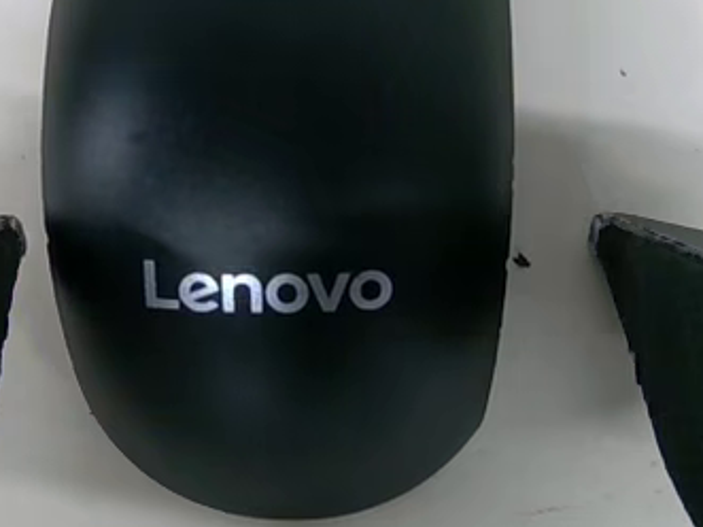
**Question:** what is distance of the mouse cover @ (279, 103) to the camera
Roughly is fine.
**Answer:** 9cm.

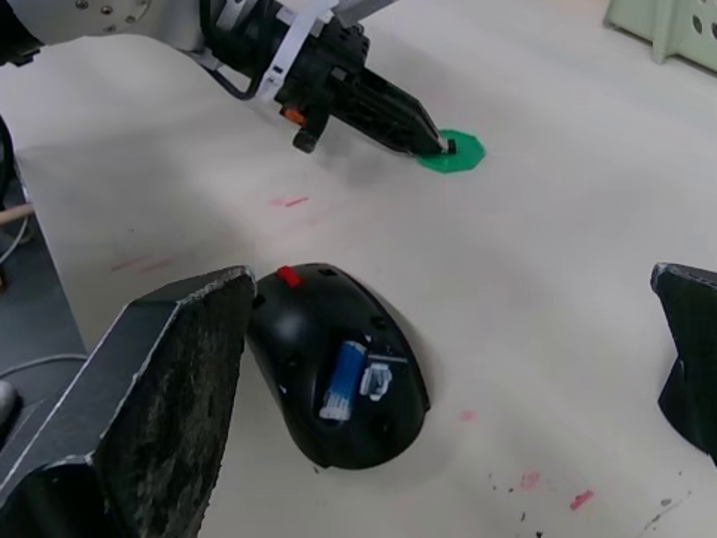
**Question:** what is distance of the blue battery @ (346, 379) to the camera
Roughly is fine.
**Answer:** 23cm.

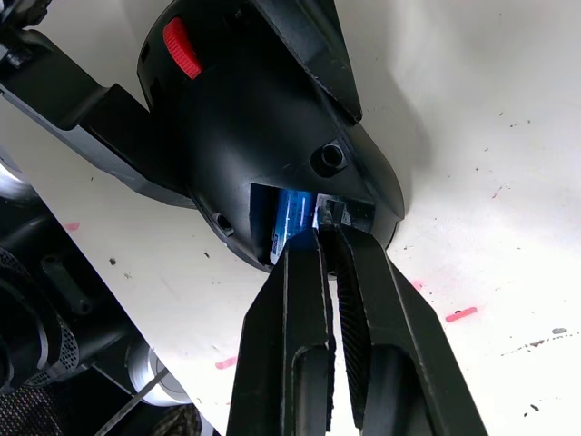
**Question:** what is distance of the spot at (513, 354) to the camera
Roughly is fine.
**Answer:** 13cm.

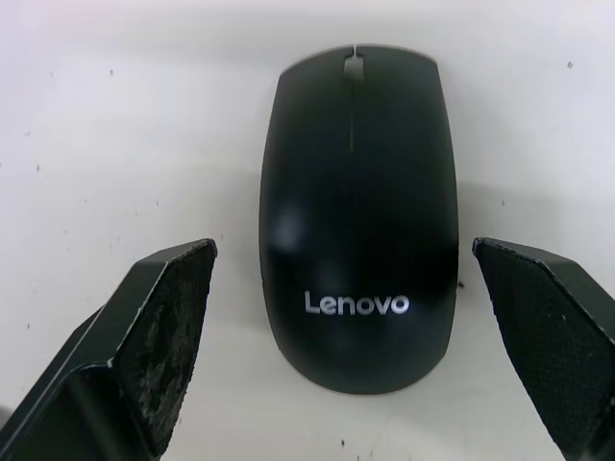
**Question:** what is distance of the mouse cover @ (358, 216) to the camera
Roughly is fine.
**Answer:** 10cm.

